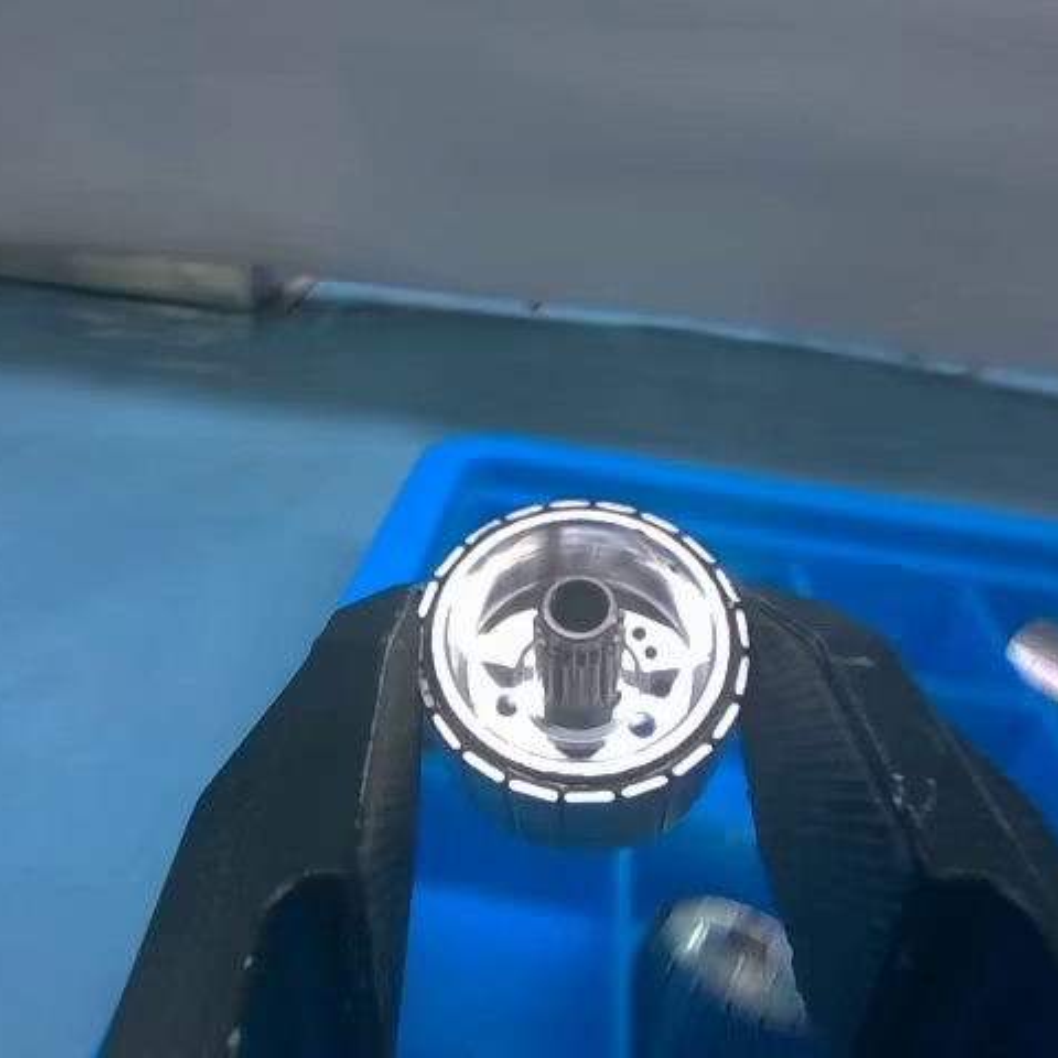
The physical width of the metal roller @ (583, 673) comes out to 3 centimeters.
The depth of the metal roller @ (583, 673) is 9 centimeters.
